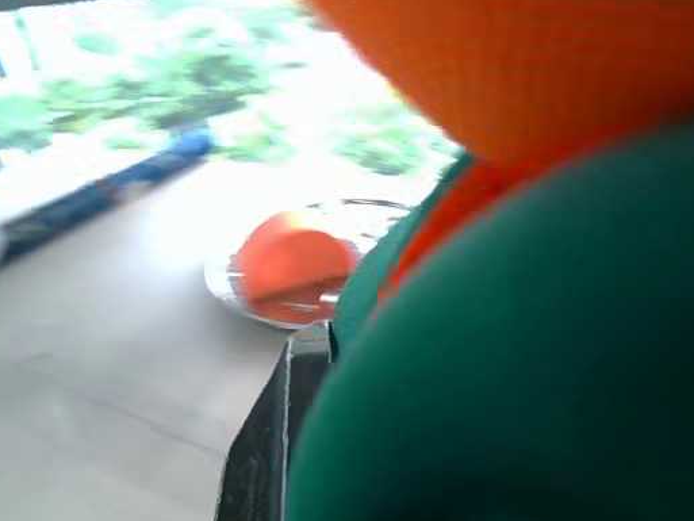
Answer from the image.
<question>What's nearer the camera in this picture, the spot at pixel x=157, y=368 or the spot at pixel x=68, y=470?</question>
<answer>The spot at pixel x=68, y=470 is nearer.</answer>
<question>Give me the depth of the spot at pixel x=355, y=406.</question>
<answer>Looks like 2.4 inches.</answer>
<question>Where along the depth axis is the spot at pixel x=325, y=368, counting from the camera?</question>
<answer>It's 3.1 inches away.</answer>
<question>please estimate depth for the spot at pixel x=187, y=295</question>
<answer>I'd say 17.6 inches.</answer>
<question>Tell me the distance from the viewpoint to the spot at pixel x=123, y=328.</question>
<answer>Roughly 16.4 inches from the viewpoint.</answer>
<question>Give me the range from the camera to the spot at pixel x=125, y=403.</question>
<answer>That's 13.7 inches.</answer>
